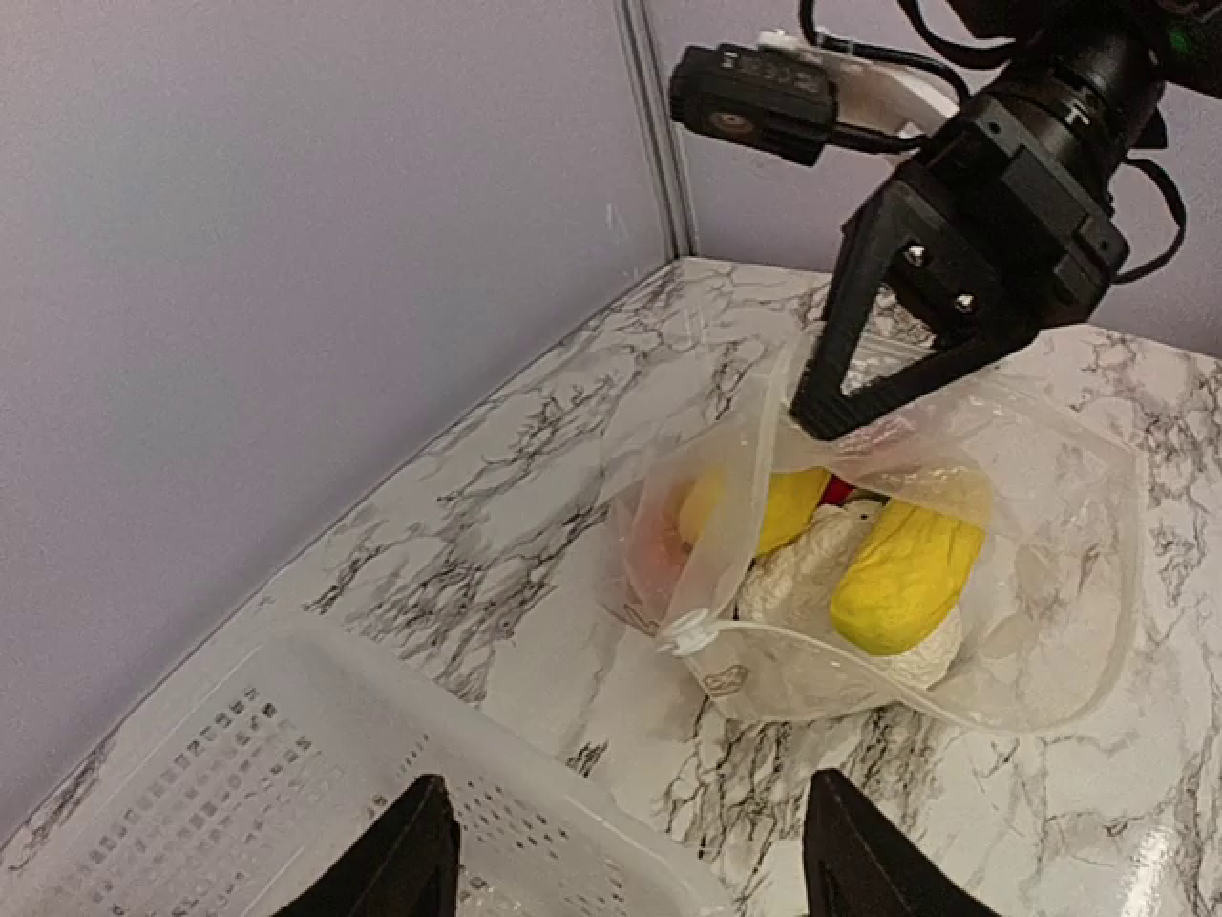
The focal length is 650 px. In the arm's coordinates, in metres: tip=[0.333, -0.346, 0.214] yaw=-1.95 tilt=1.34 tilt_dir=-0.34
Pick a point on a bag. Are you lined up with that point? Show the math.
Bag: pixel (993, 612)
Spot straight below the gripper: below the picture
Error right in the picture ≈ 0.175 m
Error up in the picture ≈ 0.160 m
Picture right, in the arm's axes = (cos(yaw), sin(yaw)) = (cos(-1.95), sin(-1.95)) = (-0.370, -0.929)
Picture up, in the arm's axes = (-sin(yaw), cos(yaw)) = (0.929, -0.370)
Move = error right * picture right + error up * picture up = 0.175 * (-0.370, -0.929) + 0.160 * (0.929, -0.370) = (0.084, -0.222) m
New position = tip + move = (0.333, -0.346) + (0.084, -0.222) = (0.417, -0.568) m
Distance to move = sqrt(0.084^2 + (-0.222)^2) = 0.237 m
Lined up (within 0.02 m)? 0.237 >= 0.02, so no
